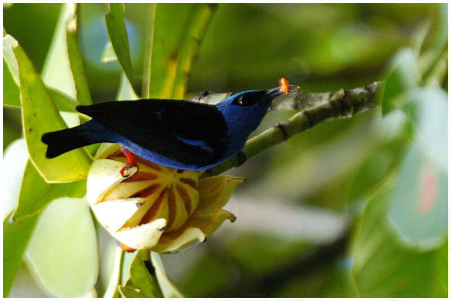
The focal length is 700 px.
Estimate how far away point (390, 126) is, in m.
0.391
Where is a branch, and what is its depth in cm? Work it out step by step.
Location: (300, 121)
Edge pixels: (203, 173), (379, 85)
Size in pixels = sqrt((379 - 203)^2 + (173 - 85)^2) = 197 px
True size: about 10.0 cm
Depth = focal length * true size / size in pixels = 700 * 10.0 / 197 = 35.5 cm
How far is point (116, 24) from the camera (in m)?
0.333
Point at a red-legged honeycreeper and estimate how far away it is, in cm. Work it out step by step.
Location: (170, 129)
Edge pixels: (41, 139), (287, 90)
Size in pixels = sqrt((287 - 41)^2 + (139 - 90)^2) = 251 px
True size: about 11.8 cm
Depth = focal length * true size / size in pixels = 700 * 11.8 / 251 = 32.9 cm
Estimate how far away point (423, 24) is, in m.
0.389
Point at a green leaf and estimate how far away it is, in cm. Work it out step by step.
Location: (424, 171)
Edge pixels: (418, 247), (429, 88)
Size in pixels = sqrt((429 - 418)^2 + (247 - 88)^2) = 159 px
True size: about 8.1 cm
Depth = focal length * true size / size in pixels = 700 * 8.1 / 159 = 35.7 cm
